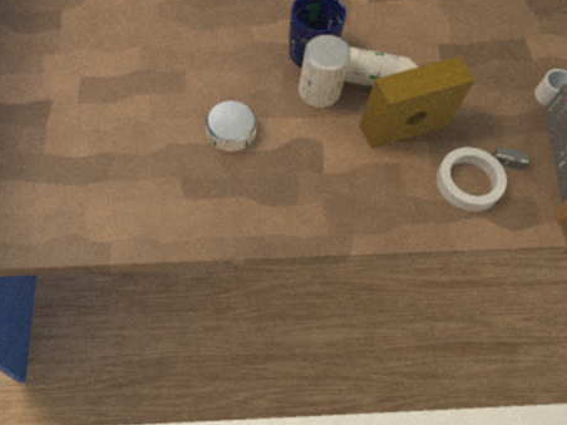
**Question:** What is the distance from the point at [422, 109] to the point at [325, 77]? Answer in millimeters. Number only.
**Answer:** 162

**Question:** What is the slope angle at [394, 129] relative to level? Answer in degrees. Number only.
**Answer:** 90

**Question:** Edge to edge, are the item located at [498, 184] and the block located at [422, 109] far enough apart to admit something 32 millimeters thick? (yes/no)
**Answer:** Yes.

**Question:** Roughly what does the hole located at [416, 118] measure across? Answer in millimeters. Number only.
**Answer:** 37

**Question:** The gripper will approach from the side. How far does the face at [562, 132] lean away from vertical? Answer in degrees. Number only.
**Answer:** 0

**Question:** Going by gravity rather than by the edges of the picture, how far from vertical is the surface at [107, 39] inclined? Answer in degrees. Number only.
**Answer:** 90

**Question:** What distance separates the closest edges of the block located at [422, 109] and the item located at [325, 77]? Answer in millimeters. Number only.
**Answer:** 60

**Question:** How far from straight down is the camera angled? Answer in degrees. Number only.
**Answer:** 26

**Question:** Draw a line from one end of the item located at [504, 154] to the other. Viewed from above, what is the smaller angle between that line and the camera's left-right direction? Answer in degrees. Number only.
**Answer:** 12

